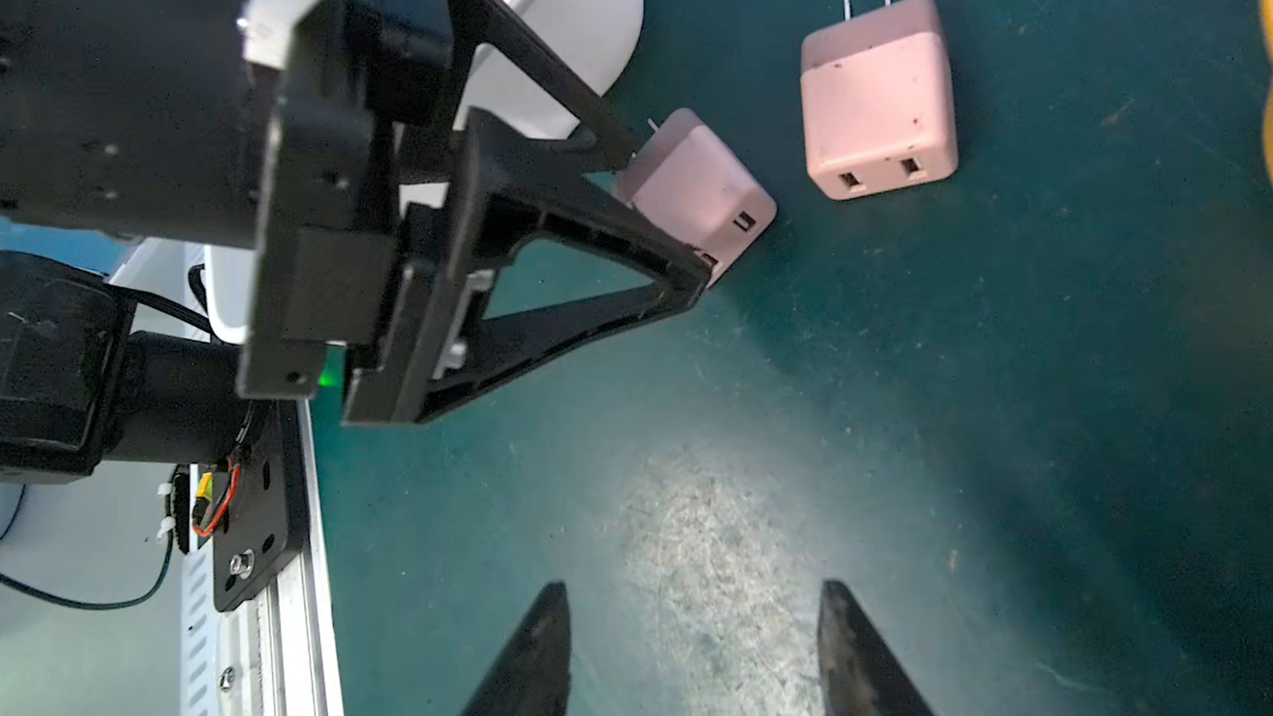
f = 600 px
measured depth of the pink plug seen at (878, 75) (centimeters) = 17
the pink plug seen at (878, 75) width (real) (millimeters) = 42
